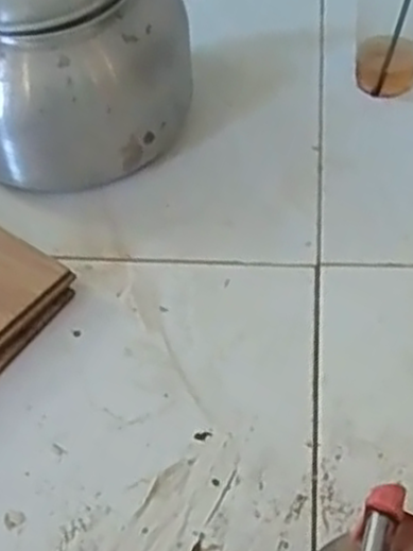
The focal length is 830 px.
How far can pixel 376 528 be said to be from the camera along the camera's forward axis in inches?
19.33

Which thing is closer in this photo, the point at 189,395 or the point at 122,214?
the point at 189,395

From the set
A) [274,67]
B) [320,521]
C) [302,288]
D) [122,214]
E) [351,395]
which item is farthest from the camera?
[274,67]

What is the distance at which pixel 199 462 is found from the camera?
61.5 cm

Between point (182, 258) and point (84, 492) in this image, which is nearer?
point (84, 492)

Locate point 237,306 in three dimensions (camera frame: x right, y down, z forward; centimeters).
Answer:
(2.6, 2.7, 71.4)

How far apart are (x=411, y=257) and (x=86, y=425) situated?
0.322 metres

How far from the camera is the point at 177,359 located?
680 mm

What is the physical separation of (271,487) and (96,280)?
25.1 centimetres

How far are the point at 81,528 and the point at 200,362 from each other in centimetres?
16.6

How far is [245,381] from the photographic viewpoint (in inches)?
26.04

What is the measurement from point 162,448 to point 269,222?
9.88 inches

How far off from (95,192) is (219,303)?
7.58 inches

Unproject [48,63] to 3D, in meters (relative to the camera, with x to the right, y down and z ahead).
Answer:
(-0.136, -0.182, 0.723)

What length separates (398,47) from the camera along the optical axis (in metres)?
0.866

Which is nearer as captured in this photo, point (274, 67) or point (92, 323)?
point (92, 323)

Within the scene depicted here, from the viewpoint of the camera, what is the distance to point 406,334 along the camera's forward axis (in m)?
0.683

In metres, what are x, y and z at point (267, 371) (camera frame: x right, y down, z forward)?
(0.049, 0.077, 0.667)

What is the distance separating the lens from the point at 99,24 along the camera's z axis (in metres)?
0.734

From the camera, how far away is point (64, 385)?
0.669 meters

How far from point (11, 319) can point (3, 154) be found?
0.697 feet

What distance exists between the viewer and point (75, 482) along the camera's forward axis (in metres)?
0.610

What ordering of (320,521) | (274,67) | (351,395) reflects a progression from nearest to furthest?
(320,521) < (351,395) < (274,67)
